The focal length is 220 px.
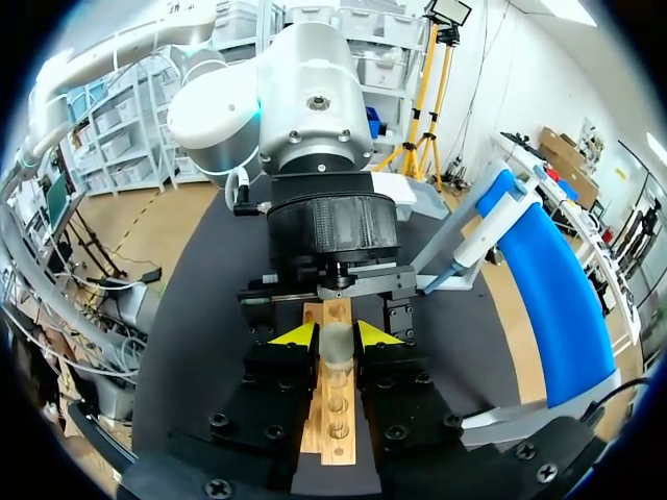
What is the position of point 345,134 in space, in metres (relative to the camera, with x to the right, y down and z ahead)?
(0.005, -0.076, 0.140)

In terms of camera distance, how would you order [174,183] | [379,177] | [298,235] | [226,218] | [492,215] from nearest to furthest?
[298,235] → [492,215] → [226,218] → [379,177] → [174,183]

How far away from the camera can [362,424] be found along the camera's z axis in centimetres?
22.9

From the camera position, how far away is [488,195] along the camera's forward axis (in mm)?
230

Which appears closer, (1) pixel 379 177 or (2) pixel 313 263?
(2) pixel 313 263

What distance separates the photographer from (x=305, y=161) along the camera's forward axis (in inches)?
5.72

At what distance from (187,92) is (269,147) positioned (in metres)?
0.128

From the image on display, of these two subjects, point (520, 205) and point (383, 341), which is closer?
point (383, 341)

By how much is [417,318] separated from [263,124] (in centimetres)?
36.5

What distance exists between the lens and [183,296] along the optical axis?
344mm

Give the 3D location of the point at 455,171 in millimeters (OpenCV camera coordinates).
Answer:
(1426, -873, 2292)

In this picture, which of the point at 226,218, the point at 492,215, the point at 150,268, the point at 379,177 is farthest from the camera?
the point at 150,268

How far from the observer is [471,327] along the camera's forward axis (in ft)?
1.106

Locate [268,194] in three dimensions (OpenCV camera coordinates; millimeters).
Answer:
(-194, -137, 581)

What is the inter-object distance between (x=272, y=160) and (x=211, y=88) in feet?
0.362

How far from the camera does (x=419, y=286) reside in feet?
1.281

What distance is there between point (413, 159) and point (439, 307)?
1.485 meters

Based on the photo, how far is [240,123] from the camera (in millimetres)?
176

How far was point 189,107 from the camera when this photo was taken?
0.465 ft

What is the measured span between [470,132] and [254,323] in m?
2.746

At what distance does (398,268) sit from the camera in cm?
15.6

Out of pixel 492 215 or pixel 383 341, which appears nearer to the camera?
pixel 383 341

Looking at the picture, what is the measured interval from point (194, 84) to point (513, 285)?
201.8 centimetres
